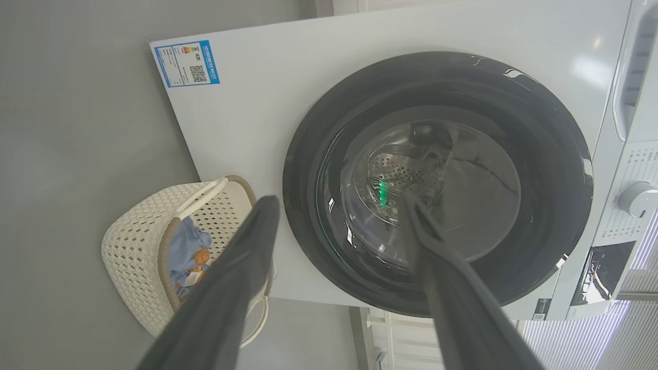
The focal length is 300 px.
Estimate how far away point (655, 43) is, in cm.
36.0
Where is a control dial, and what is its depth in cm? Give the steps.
Location: (637, 199)
Opposite edges: (629, 214), (650, 184)
Size in the image = √((650 - 629)² + (214 - 184)²) = 37 px
Real size ≈ 5.4 cm
Depth = focal length × real size / size in the image = 300 × 5.4 / 37 = 43.8 cm
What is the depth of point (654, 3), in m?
0.339
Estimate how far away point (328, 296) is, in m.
0.691
